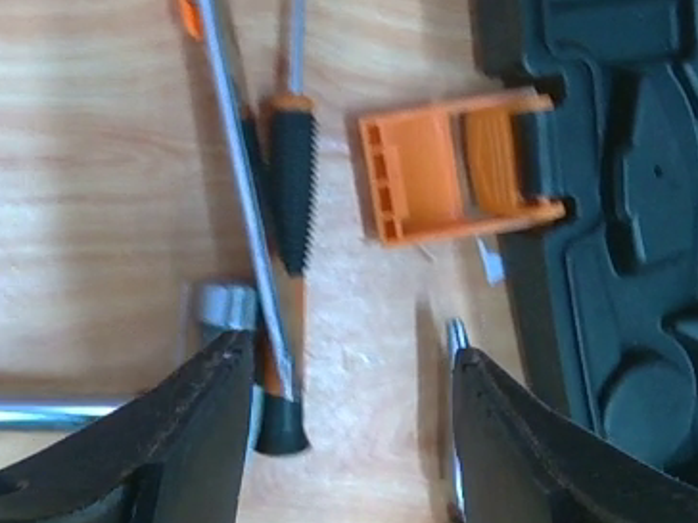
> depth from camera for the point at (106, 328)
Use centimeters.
roughly 19.2 cm
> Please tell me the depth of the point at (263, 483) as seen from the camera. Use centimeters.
roughly 21.2 cm
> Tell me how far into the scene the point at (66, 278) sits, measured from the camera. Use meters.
roughly 0.187 m
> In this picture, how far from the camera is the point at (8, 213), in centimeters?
roughly 18.0 cm
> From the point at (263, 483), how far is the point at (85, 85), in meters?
roughly 0.117 m
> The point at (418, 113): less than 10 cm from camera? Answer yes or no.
no
